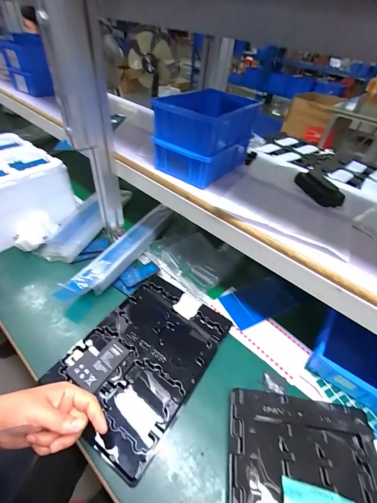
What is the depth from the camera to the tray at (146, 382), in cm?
43.6
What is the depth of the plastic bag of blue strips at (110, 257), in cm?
59.7
